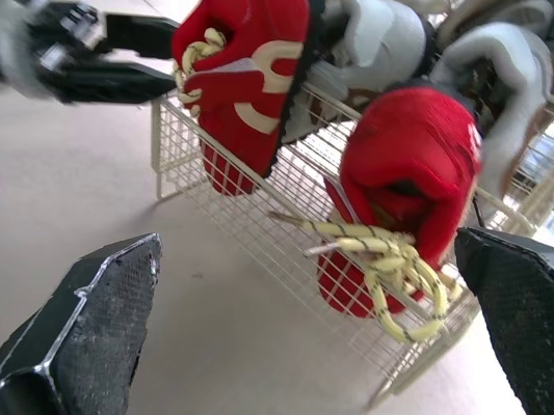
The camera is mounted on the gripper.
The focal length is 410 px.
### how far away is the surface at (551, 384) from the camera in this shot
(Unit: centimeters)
It's 6.8 centimeters away.

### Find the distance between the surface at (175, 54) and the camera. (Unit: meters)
It's 0.237 meters away.

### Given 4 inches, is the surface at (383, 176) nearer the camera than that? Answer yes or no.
No.

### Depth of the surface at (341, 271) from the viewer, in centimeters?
Estimated at 24.5 centimeters.

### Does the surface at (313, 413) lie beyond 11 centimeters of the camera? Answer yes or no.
Yes.

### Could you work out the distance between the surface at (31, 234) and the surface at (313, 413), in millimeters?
approx 244 millimeters

